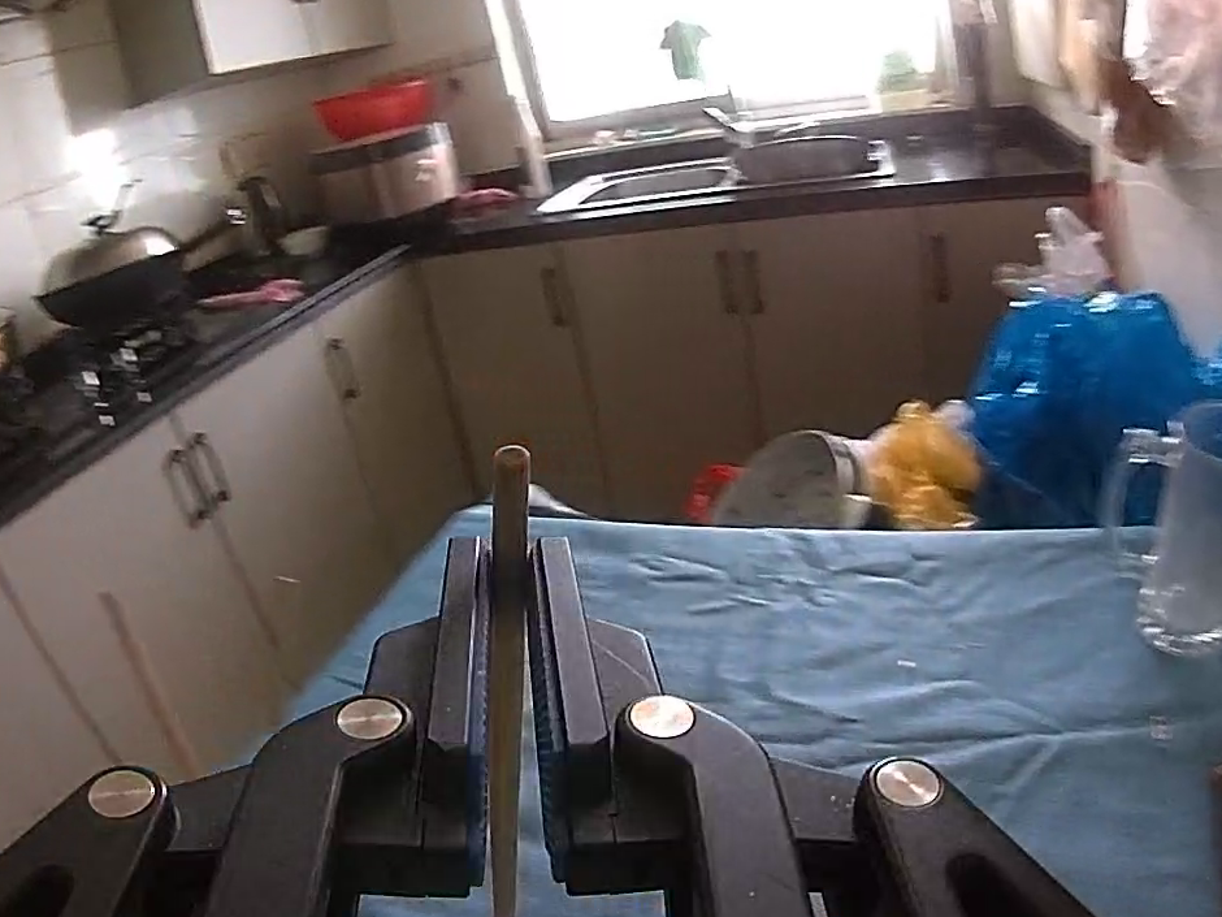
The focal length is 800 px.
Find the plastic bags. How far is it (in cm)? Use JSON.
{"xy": [1080, 389], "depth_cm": 61.3}
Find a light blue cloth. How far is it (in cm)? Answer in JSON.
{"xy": [874, 665], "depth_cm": 45.1}
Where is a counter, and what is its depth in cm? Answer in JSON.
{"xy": [768, 200], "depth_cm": 140.2}
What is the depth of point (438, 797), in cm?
7.1
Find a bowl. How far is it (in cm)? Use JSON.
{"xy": [373, 107], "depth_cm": 199.5}
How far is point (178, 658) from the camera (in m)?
1.15
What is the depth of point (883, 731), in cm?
39.9
